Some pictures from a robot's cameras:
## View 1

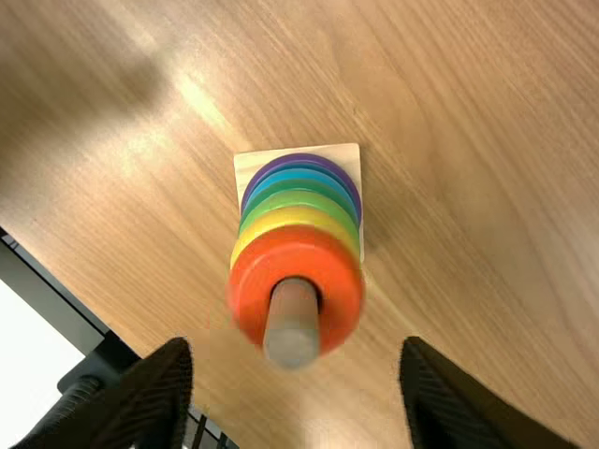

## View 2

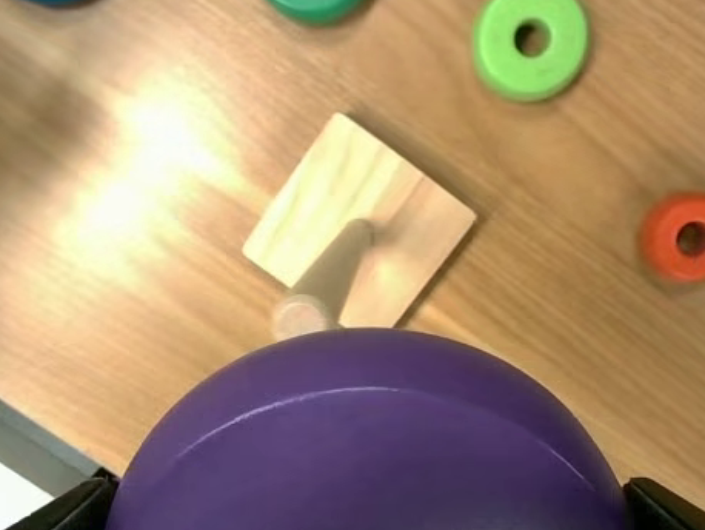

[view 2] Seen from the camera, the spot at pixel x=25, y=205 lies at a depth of 320 millimeters.
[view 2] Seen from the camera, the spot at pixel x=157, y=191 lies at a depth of 314 millimeters.
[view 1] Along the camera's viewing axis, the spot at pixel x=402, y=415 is 310 millimeters out.
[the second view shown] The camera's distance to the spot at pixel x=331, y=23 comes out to 295 millimeters.
